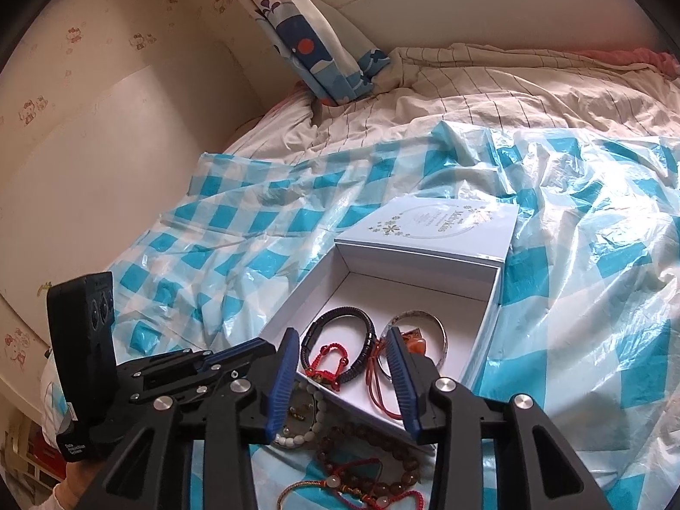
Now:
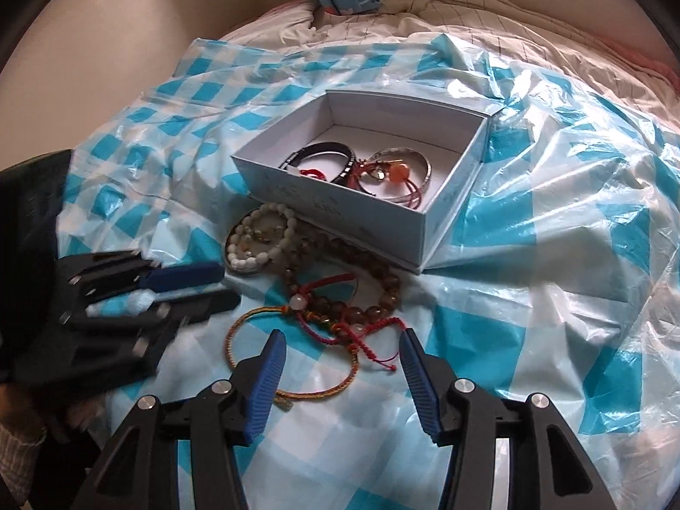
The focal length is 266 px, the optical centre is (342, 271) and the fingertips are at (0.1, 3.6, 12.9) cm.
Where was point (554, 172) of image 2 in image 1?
[572, 306]
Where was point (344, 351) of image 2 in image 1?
out of view
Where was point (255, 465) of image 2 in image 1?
out of view
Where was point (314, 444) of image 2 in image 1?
out of view
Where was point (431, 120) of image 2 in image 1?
[445, 271]
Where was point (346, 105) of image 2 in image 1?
[357, 257]
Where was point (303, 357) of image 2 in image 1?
out of view
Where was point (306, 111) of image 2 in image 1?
[319, 272]
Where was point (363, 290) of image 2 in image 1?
[388, 466]
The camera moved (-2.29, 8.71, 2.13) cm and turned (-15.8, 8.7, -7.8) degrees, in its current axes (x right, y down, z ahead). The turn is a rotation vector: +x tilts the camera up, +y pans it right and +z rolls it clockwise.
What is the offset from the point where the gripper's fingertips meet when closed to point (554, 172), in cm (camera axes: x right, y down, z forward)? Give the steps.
Match in image 1: (572, 306)
Lens distortion: too large to triangulate
Depth ≈ 15.5 cm
Right of the camera ≈ 17.4 cm
Down from the camera ≈ -8.1 cm
Offset = (right, down, depth) - fingertips = (17.4, -8.1, 15.5) - (0.1, 3.6, 12.9) = (17.3, -11.7, 2.6) cm
Between the fingers? no
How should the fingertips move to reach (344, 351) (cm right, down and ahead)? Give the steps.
Match in image 1: out of view, so can't triangulate
Depth ≈ 14.9 cm
Right of the camera ≈ 0.1 cm
Down from the camera ≈ 4.7 cm
Offset = (right, down, depth) - fingertips = (0.1, 4.7, 14.9) - (0.1, 3.6, 12.9) = (0.0, 1.1, 2.0) cm
Between the fingers? no
